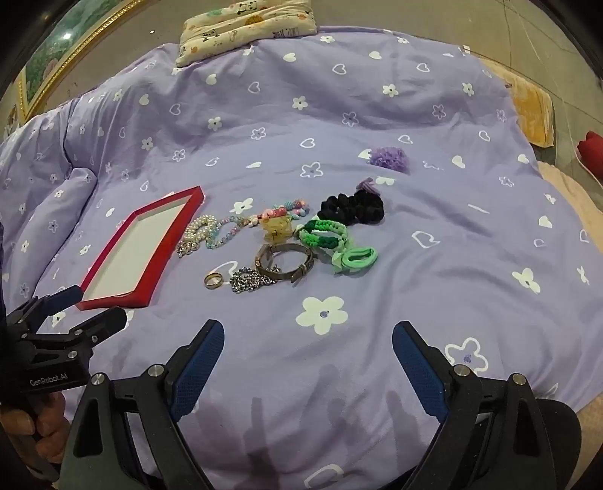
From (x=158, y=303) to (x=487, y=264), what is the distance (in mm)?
385

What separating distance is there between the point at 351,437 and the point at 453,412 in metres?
0.105

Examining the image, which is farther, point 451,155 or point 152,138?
point 152,138

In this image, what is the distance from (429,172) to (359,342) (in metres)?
0.355

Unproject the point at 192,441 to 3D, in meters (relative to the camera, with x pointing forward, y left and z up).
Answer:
(0.120, 0.088, -0.140)

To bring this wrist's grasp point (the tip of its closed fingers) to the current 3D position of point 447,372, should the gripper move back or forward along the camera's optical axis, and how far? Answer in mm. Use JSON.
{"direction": "back", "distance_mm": 64}

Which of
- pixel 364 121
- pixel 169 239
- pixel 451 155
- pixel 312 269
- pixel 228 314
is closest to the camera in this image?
pixel 228 314

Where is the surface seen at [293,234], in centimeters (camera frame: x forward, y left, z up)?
(29.7, 1.6, 3.1)

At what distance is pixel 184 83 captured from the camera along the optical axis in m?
0.471

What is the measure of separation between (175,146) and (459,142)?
787mm

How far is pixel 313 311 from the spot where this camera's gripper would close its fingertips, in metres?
0.066

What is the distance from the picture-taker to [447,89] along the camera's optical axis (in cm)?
41.1

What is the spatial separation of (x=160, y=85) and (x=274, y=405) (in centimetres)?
81.2

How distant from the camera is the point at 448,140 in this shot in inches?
17.76

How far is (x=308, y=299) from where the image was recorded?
207mm

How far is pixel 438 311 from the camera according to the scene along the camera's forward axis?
18.1 centimetres

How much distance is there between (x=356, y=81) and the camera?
461 mm

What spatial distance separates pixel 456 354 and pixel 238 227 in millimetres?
315

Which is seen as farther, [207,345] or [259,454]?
[259,454]

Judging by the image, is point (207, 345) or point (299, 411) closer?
point (207, 345)

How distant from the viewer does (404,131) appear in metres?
0.490

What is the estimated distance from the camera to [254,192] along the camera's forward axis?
1.294 ft

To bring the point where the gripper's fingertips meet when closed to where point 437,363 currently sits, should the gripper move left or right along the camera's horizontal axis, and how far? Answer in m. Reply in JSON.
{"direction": "right", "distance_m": 0.049}

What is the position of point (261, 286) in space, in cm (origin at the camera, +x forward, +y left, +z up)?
(24.1, 4.7, -3.0)

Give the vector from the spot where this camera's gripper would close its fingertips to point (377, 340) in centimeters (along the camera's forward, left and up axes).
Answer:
(3.8, -5.4, -2.8)

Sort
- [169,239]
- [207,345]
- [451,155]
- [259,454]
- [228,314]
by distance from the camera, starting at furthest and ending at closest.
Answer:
1. [451,155]
2. [169,239]
3. [228,314]
4. [259,454]
5. [207,345]

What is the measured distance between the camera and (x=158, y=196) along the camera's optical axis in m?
0.506
